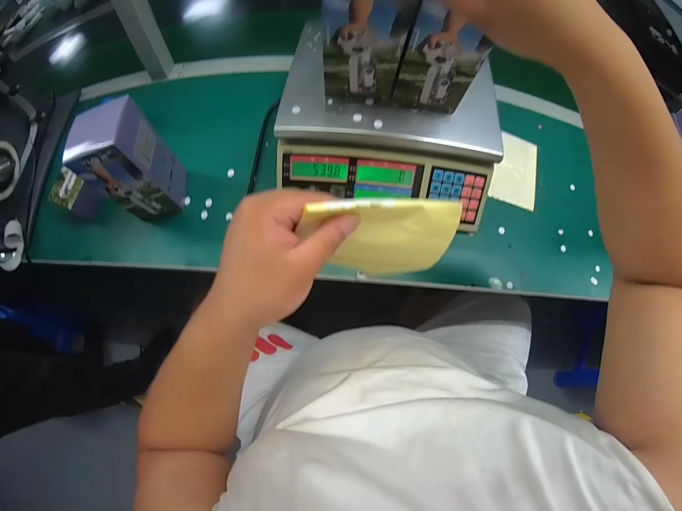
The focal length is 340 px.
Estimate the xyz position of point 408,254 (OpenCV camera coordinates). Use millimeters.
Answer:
(60, -1, 296)

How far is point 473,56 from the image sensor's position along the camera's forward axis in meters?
0.271

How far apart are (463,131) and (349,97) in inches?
5.64

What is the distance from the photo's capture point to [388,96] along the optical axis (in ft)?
1.184

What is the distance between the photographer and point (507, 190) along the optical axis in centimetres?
45.2

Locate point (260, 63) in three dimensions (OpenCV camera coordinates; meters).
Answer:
(-0.152, -0.342, 0.517)

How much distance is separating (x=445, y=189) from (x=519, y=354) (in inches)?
14.04

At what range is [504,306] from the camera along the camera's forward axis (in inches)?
23.19

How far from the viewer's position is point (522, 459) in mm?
176

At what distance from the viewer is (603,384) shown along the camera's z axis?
0.210 m

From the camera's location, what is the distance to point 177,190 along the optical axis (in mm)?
415

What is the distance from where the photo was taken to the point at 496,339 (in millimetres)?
537

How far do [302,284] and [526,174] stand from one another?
415 mm

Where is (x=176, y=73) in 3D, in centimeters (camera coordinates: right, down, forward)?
(-31.0, -33.7, 49.9)

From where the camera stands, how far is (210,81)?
0.489 metres
